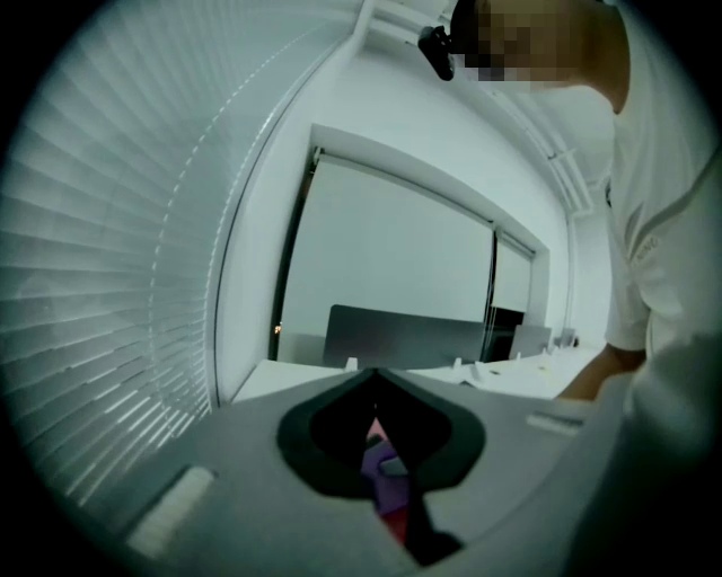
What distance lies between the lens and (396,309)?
3.041 feet

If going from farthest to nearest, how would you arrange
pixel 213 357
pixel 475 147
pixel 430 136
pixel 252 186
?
pixel 475 147
pixel 430 136
pixel 252 186
pixel 213 357

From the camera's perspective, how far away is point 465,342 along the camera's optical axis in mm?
795

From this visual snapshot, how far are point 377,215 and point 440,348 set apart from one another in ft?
2.495

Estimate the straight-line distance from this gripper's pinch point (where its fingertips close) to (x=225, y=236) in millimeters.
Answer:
426

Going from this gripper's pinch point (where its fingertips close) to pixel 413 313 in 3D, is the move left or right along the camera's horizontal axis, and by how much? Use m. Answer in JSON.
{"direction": "right", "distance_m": 0.263}

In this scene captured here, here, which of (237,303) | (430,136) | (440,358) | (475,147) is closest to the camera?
(237,303)

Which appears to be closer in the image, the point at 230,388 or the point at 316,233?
the point at 230,388

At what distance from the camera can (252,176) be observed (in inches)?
13.44

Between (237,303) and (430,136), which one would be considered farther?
(430,136)

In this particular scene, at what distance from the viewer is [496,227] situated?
1.233m

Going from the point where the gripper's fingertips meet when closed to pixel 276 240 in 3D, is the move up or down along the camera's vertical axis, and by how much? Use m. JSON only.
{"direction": "up", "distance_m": 0.249}

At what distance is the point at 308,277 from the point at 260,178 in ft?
1.611

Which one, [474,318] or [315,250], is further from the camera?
[474,318]

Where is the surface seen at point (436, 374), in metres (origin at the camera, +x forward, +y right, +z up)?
(0.689, 0.314, -0.403)

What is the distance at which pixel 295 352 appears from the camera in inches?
30.25

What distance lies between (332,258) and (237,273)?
48.3 centimetres

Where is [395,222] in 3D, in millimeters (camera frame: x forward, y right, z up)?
(926, 164, 359)

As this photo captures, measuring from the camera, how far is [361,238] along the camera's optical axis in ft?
2.852

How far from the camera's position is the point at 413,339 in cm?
70.6

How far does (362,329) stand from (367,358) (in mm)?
127

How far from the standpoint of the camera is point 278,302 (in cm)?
82.4

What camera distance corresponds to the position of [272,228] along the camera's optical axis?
0.579m

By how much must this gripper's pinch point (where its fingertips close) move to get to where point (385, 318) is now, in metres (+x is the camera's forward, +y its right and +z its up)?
(0.558, 0.067, -0.077)

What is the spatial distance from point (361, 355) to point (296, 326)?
352mm

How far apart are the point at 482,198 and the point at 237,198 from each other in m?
1.339

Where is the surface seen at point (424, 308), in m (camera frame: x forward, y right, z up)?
(0.982, 0.347, -0.134)
